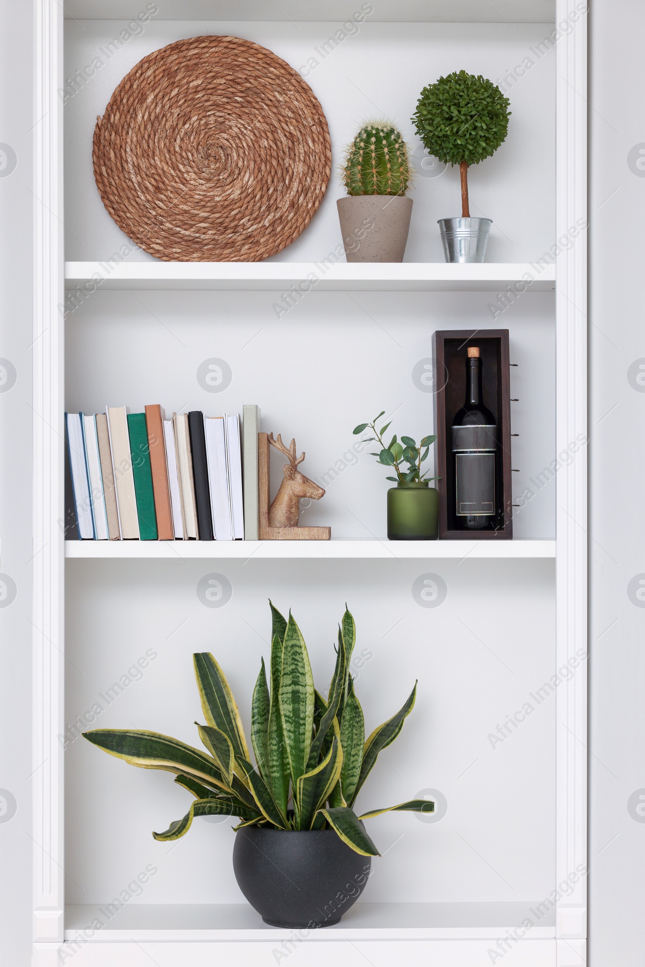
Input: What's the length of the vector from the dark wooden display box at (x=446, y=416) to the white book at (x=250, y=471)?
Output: 0.35 m
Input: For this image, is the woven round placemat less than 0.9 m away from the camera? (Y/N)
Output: N
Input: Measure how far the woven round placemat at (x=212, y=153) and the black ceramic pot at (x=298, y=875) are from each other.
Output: 1.20 m
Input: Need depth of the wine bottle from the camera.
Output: 1.88 m
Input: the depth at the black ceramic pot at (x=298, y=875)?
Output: 1.78 m
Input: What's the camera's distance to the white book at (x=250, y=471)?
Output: 1.86 m
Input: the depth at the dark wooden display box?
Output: 1.94 m
